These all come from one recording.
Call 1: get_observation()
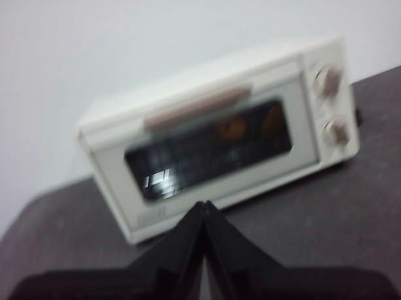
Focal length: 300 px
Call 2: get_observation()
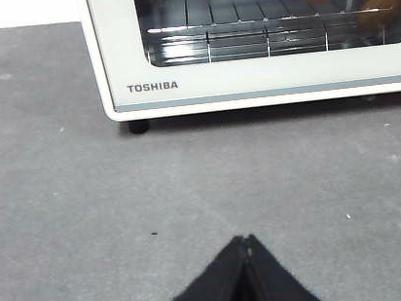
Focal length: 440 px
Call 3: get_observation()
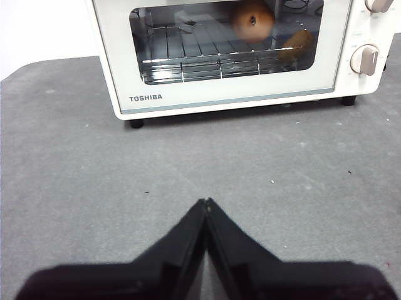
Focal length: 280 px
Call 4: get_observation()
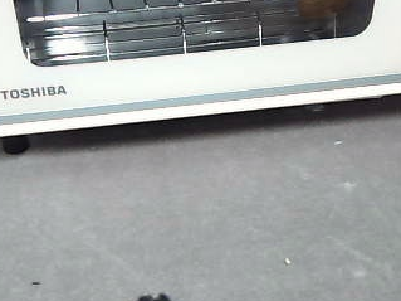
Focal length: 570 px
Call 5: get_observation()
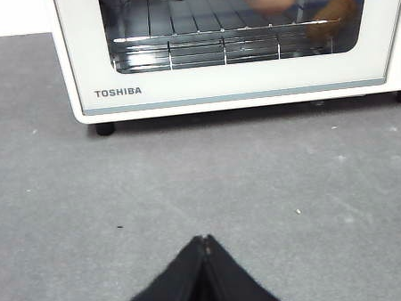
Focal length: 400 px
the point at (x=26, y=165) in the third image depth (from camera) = 351 mm
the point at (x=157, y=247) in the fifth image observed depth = 277 mm
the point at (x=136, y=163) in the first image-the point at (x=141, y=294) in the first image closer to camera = the point at (x=141, y=294) in the first image
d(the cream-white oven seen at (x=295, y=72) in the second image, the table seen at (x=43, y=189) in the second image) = 228 mm
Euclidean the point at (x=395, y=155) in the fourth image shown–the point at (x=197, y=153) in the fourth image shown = 131 mm
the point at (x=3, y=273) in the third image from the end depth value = 230 mm
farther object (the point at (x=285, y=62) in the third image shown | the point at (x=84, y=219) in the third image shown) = the point at (x=285, y=62) in the third image shown
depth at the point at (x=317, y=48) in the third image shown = 357 mm
